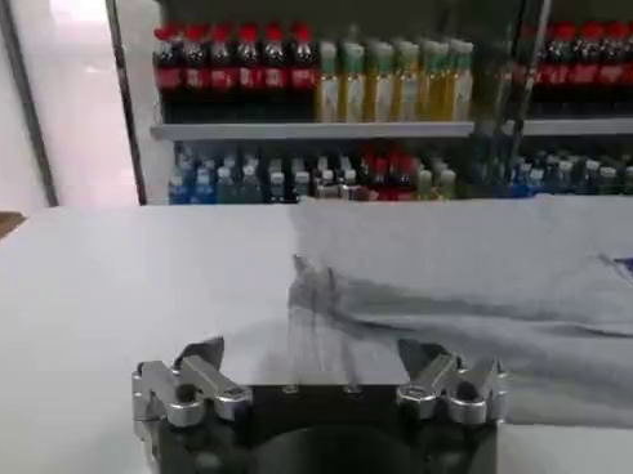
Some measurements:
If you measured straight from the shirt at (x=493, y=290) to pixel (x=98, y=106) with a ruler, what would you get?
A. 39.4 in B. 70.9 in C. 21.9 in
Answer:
B
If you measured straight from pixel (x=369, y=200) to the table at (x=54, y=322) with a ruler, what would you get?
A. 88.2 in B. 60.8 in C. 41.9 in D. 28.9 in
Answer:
C
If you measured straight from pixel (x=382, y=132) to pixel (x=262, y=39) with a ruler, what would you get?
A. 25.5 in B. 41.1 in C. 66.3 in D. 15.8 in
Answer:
D
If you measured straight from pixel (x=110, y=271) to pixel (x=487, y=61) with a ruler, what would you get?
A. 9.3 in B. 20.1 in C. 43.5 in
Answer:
C
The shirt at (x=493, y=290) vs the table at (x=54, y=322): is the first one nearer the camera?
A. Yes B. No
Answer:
B
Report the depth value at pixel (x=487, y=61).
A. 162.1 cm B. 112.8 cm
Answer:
B
